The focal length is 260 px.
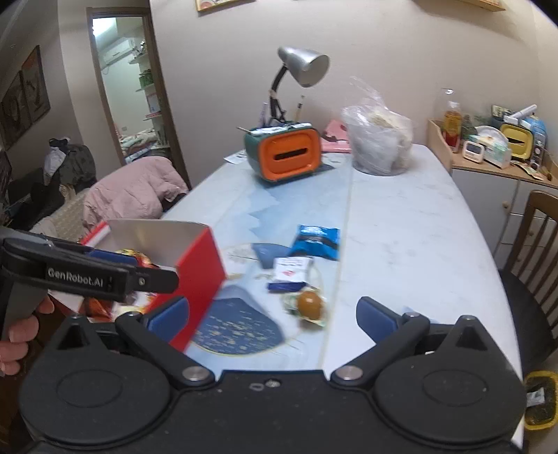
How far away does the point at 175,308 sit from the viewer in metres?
0.110

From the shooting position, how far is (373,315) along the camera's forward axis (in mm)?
106

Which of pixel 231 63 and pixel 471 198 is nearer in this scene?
pixel 471 198

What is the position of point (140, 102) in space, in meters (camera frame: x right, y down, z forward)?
(-1.848, -1.891, 2.917)

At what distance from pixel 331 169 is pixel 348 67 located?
502 millimetres

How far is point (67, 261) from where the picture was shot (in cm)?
10.4

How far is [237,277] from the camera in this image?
44.5cm

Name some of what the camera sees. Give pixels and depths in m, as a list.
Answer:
- brown sweet [310, 303]: 0.343 m
- pink jacket [134, 192]: 1.020 m
- box [200, 265]: 0.369 m

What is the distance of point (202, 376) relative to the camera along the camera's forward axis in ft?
0.181

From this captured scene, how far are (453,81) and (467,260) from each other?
82.7 centimetres

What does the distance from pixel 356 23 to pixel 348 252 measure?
92.6cm

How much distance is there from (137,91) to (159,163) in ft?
8.029

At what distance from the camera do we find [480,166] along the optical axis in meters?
0.624

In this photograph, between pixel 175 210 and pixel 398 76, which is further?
pixel 398 76

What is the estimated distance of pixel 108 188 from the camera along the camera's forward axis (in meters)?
1.020

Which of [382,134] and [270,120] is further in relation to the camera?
[270,120]

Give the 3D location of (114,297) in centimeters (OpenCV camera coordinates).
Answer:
(-9.3, 3.4, 12.8)

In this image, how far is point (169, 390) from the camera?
0.159 feet
